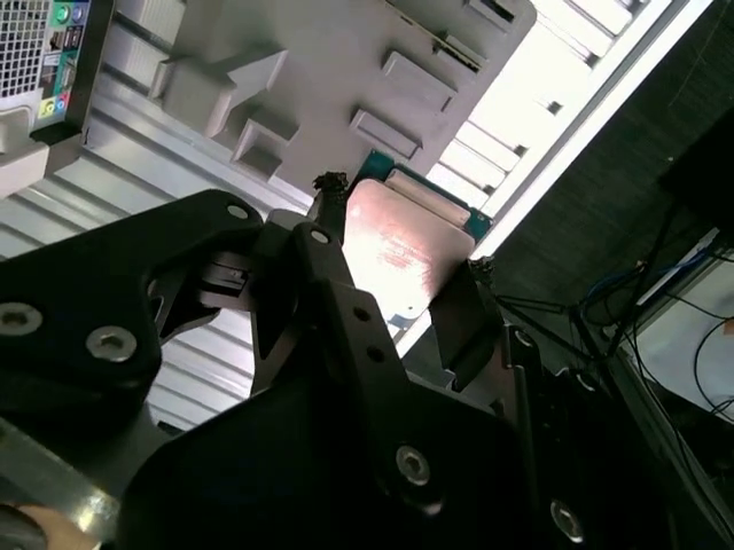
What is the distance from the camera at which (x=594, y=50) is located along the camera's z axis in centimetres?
32.6

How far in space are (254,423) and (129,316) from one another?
0.98 inches

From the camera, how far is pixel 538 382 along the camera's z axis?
3.86 inches

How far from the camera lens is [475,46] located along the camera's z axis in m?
0.32

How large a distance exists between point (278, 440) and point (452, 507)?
0.03 meters

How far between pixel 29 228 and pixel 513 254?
118.9 centimetres

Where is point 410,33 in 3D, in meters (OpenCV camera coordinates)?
(0.032, -0.171, 0.324)

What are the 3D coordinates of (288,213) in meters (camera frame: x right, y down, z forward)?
(-0.021, -0.016, 0.124)

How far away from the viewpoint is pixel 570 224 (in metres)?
1.29

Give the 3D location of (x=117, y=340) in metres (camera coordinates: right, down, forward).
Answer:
(-0.036, 0.010, 0.065)

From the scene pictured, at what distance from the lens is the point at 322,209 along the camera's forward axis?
128 millimetres

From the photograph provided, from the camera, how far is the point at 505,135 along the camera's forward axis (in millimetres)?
362

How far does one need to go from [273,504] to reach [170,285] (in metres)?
0.05

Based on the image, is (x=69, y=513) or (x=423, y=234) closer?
(x=69, y=513)

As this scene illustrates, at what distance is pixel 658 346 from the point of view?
4.289 ft

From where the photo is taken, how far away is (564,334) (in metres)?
1.35

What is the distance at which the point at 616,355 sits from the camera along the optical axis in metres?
1.12

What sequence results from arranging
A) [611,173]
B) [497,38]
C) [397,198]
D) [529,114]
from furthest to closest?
[611,173] > [529,114] > [497,38] > [397,198]

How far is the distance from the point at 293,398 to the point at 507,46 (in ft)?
1.08

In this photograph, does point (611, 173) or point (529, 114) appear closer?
point (529, 114)

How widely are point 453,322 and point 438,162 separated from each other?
264mm

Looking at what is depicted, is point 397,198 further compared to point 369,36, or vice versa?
point 369,36

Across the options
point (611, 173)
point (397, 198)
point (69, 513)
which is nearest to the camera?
point (69, 513)
